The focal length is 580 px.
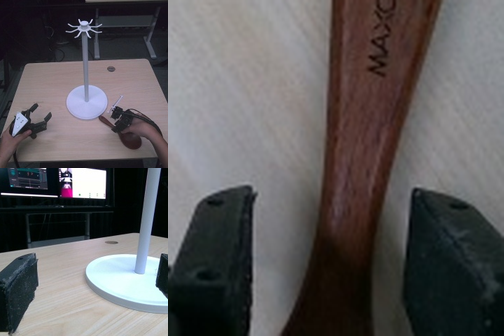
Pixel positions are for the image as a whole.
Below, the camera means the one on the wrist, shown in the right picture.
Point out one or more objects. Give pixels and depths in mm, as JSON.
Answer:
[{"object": "spoon", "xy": [367, 138], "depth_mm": 101}]

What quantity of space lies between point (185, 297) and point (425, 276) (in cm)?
3.9

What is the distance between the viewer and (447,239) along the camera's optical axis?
0.084 metres

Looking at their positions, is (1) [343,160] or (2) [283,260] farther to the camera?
(2) [283,260]

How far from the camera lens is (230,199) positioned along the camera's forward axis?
9.3 centimetres

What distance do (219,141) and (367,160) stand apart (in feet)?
0.137

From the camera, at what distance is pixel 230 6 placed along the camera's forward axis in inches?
4.89

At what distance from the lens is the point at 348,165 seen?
0.313ft

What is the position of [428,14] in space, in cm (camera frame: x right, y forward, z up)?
(1.8, 11.5, 3.0)

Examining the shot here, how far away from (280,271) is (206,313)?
2.16 inches

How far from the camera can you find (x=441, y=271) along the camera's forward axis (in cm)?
8.5

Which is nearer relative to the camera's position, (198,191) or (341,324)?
(341,324)

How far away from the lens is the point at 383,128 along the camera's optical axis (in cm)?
10.5

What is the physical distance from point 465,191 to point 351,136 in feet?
0.115

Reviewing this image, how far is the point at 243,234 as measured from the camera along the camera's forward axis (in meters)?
0.086

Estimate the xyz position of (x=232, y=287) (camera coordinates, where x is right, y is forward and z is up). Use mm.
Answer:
(-13, 73, -15)

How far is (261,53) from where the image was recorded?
124 millimetres

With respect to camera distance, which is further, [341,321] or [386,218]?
[386,218]
